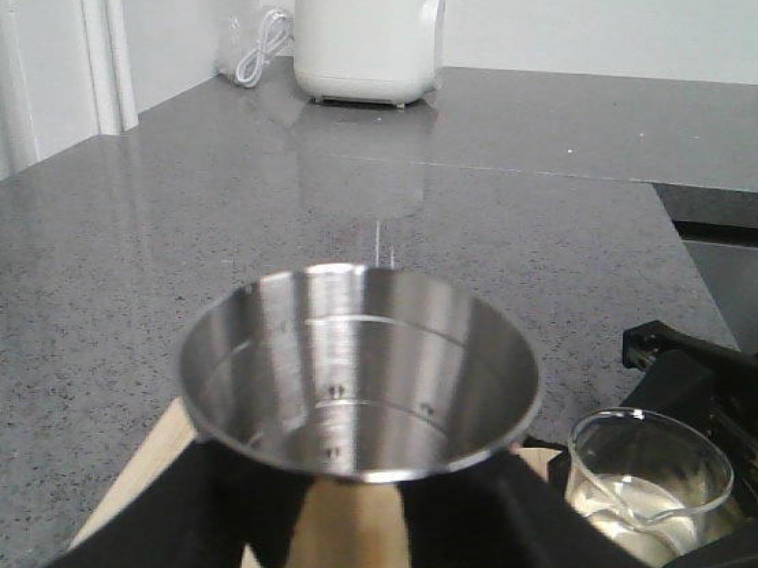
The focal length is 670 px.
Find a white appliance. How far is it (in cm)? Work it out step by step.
Location: (369, 14)
Edge pixels: (294, 32), (441, 32)
Size in pixels = 441 - 294 = 147 px
Actual size ≈ 20.8 cm
Distance = focal length × actual size / size in pixels = 670 × 20.8 / 147 = 94.8 cm
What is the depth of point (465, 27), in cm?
124.0
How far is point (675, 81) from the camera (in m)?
1.22
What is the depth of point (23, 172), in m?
0.68
